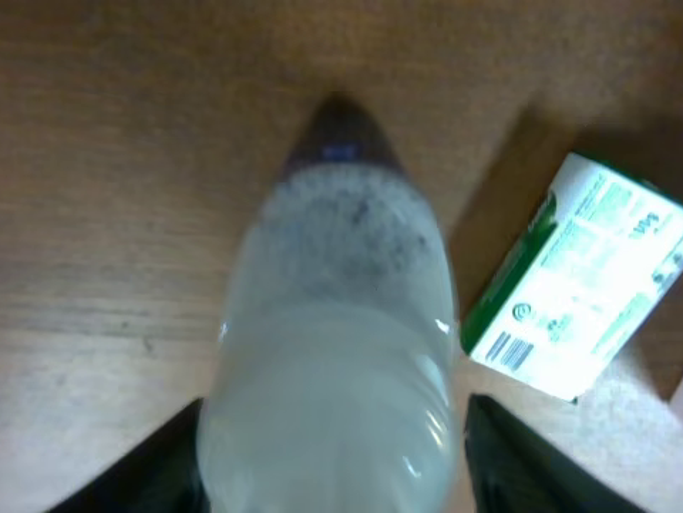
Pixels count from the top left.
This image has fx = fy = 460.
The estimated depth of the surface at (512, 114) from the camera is 0.171 m.
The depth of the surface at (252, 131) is 0.175 m.
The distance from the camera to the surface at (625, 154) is 0.176 m.
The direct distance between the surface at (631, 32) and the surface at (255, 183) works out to 0.146 m.
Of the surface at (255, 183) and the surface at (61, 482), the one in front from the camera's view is the surface at (255, 183).
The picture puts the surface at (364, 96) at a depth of 0.169 m.
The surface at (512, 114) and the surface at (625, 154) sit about 0.048 m from each other.
